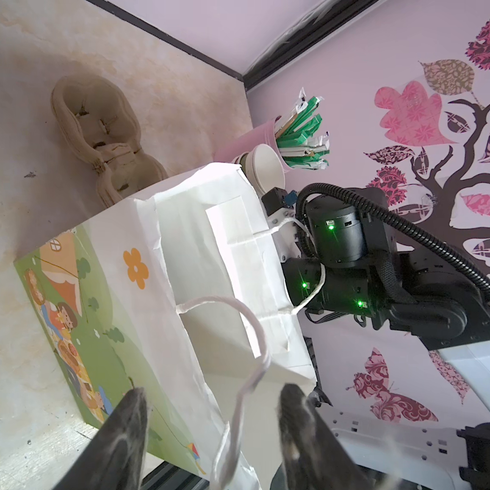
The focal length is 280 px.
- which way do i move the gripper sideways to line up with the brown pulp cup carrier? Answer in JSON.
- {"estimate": "left"}
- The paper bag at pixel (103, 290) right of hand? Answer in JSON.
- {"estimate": false}
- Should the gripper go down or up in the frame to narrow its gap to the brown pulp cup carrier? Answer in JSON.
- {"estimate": "up"}
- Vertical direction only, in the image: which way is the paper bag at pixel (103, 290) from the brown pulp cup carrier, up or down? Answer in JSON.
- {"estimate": "down"}
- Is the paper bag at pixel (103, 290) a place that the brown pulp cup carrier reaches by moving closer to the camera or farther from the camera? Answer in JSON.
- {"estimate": "closer"}
